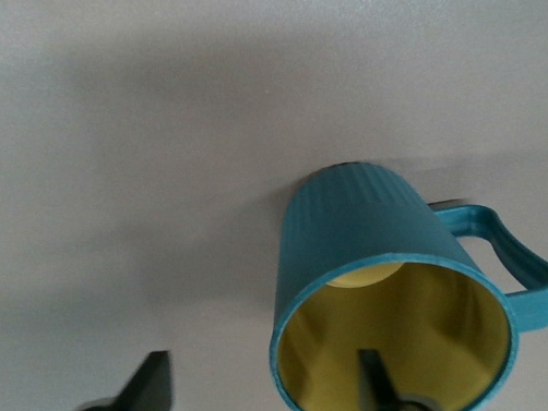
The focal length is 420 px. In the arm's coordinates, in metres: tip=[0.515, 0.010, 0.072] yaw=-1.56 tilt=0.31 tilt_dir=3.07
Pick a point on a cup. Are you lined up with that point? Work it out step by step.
Cup: at (377, 244)
Going straight down, the gripper lands at: (274, 264)
Error right in the picture ≈ 0.039 m
Error up in the picture ≈ 0.058 m
Picture right, in the arm's axes = (cos(yaw), sin(yaw)) = (cos(-1.56), sin(-1.56)) = (0.011, -1.000)
Picture up, in the arm's axes = (-sin(yaw), cos(yaw)) = (1.000, 0.011)
Move = error right * picture right + error up * picture up = 0.039 * (0.011, -1.000) + 0.058 * (1.000, 0.011) = (0.058, -0.038) m
Target = tip + move = (0.515, 0.010) + (0.058, -0.038) = (0.573, -0.028) m
Distance to move = sqrt(0.058^2 + (-0.038)^2) = 0.069 m
Lined up (within 0.02 m)? 0.069 >= 0.02, so no
